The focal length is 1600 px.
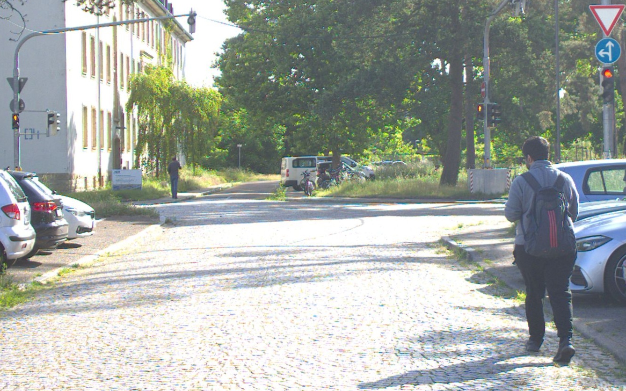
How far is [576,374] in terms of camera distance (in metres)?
11.6

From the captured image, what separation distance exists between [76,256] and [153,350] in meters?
13.9

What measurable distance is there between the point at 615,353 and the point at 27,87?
5930 cm

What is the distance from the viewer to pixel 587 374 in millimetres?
11716

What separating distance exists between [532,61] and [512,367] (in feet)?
186

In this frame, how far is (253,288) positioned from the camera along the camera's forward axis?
18650mm

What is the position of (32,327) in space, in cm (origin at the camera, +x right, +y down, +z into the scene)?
(-262, 122, 1498)

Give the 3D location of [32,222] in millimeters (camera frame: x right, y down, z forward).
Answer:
(-3687, 356, 21126)

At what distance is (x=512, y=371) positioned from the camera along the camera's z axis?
11643mm

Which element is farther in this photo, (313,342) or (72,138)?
(72,138)

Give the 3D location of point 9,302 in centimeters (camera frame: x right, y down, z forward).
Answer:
(-342, 119, 1811)

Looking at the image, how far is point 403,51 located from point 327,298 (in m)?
50.5

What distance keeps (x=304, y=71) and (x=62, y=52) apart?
12.3 meters

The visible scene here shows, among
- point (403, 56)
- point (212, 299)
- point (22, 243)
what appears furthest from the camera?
point (403, 56)

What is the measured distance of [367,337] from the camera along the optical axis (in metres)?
13.5

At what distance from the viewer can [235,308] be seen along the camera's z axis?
1607cm

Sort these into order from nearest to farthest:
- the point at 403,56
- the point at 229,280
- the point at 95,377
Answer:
1. the point at 95,377
2. the point at 229,280
3. the point at 403,56

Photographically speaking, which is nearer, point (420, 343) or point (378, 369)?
point (378, 369)

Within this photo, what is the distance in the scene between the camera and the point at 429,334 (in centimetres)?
1392

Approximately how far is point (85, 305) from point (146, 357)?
16.9 ft

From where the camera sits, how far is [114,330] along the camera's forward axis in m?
14.4

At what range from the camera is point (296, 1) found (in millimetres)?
78952

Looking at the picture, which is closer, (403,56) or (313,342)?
(313,342)
